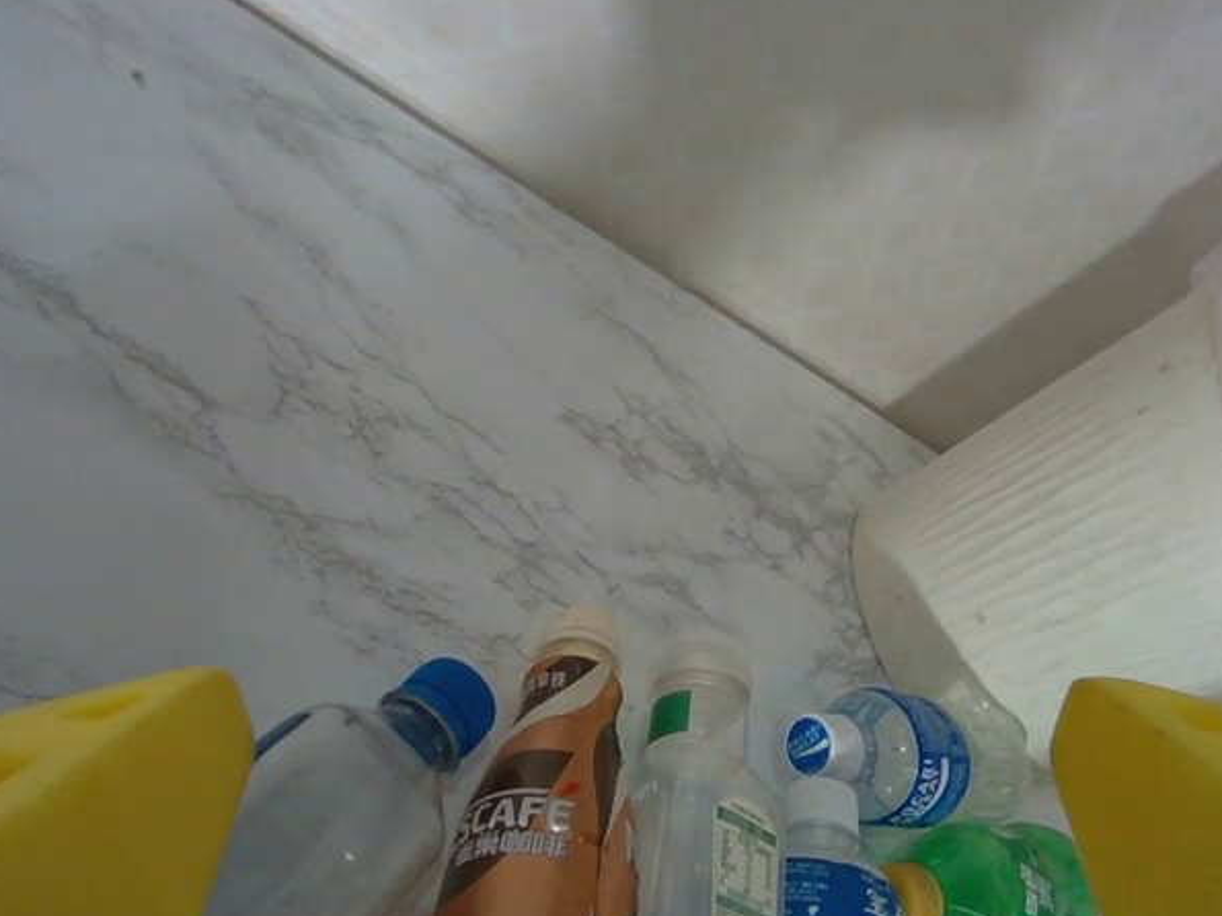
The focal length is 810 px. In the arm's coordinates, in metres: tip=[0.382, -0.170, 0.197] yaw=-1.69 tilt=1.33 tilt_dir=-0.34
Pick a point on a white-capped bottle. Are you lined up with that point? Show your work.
White-capped bottle: at (707, 818)
Spot straight below the gripper: (237, 907)
Gap right in the image ≈ 0.137 m
Gap up in the image ≈ 0.050 m
Image right, in the arm's axes = (cos(yaw), sin(yaw)) = (cos(-1.69), sin(-1.69)) = (-0.119, -0.993)
Image up, in the arm's axes = (-sin(yaw), cos(yaw)) = (0.993, -0.119)
Move = gap right · image right + gap up · image up = 0.137 · (-0.119, -0.993) + 0.050 · (0.993, -0.119) = (0.033, -0.142) m
Goal = tip + move = (0.382, -0.170) + (0.033, -0.142) = (0.415, -0.312) m
Length of the move = √(0.033² + (-0.142)²) = 0.146 m
Lined up (within 0.02 m)? 0.146 ≥ 0.02, so no
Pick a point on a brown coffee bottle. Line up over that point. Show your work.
Brown coffee bottle: at (532, 818)
Spot straight below the gripper: (237, 907)
Gap right in the image ≈ 0.074 m
Gap up in the image ≈ 0.037 m
Image right, in the arm's axes = (cos(yaw), sin(yaw)) = (cos(-1.69), sin(-1.69)) = (-0.119, -0.993)
Image up, in the arm's axes = (-sin(yaw), cos(yaw)) = (0.993, -0.119)
Move = gap right · image right + gap up · image up = 0.074 · (-0.119, -0.993) + 0.037 · (0.993, -0.119) = (0.028, -0.078) m
Goal = tip + move = (0.382, -0.170) + (0.028, -0.078) = (0.410, -0.248) m
Length of the move = √(0.028² + (-0.078)²) = 0.083 m
Already lined up (within 0.02 m)? 0.083 ≥ 0.02, so no
